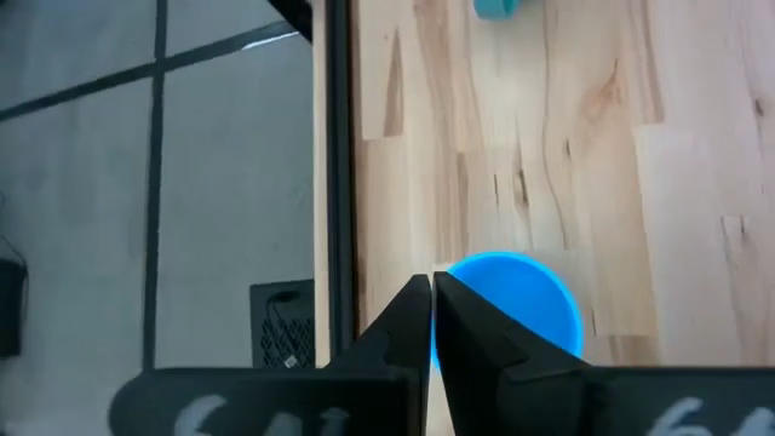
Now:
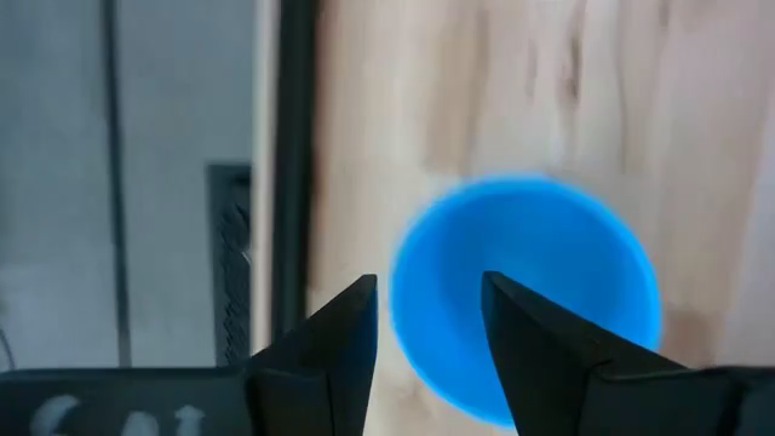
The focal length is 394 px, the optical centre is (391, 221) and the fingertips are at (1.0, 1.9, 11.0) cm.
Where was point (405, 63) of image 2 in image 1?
[414, 195]
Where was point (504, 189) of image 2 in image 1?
[487, 261]
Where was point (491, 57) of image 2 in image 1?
[469, 187]
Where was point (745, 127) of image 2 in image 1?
[633, 216]
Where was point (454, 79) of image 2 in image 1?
[448, 202]
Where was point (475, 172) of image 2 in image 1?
[468, 256]
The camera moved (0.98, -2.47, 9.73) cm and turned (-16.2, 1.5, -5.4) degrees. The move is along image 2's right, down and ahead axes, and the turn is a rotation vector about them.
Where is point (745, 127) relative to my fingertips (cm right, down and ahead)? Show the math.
Same point in image 1: (633, 216)
Lens distortion: small
With the camera's turn undone = (633, 216) rotated by (16.2, -1.5, 5.4) degrees = (632, 126)
Shift in x = 632 - 745 = -113 px
Pixels from centre = 632 - 391 = 241 px
Depth = (focal length * move right - pixels from centre * move ahead) / shift = (394 * 0.98 - 241 * 9.73) / (-113) = (386.12 - 2344.93) / (-113) = -1958.81 / (-113) = 17.3 cm
Right of the camera: about 15.8 cm
Down from the camera: about -4.2 cm
From the fingertips = (right, down, depth) - fingertips = (15.8, -4.2, 17.3) - (1.0, 1.9, 11.0) = (14.8, -6.1, 6.3) cm
Between the fingers? no
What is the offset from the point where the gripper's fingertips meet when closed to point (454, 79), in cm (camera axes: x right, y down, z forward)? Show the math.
Same point in image 1: (448, 202)
Lens distortion: small
With the camera's turn undone = (448, 202) rotated by (16.2, -1.5, 5.4) degrees = (447, 92)
Shift in y = 92 - 79 = 13 px
Pixels from centre = 92 - 221 = -129 px
Depth = (focal length * move down - pixels from centre * move ahead) / shift = (394 * (-2.47) - (-129) * 9.73) / 13 = (-973.18 - (-1255.17)) / 13 = 281.99 / 13 = 21.7 cm
Right of the camera = (x - centre x) * depth / focal length = (454 - 391) * 21.7 / 394 = 3.5 cm
Down from the camera = (y - centre y) * depth / focal length = (79 - 221) * 21.7 / 394 = -7.8 cm
From the fingertips = (right, down, depth) - fingertips = (3.5, -7.8, 21.7) - (1.0, 1.9, 11.0) = (2.5, -9.7, 10.7) cm
Between the fingers? no
